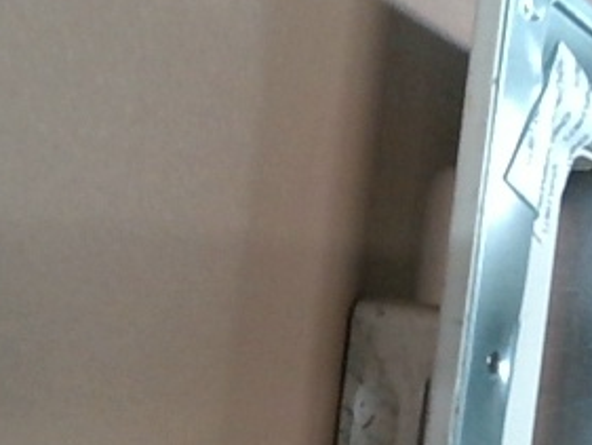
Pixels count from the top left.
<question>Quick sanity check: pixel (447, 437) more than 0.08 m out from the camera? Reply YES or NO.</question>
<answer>YES</answer>
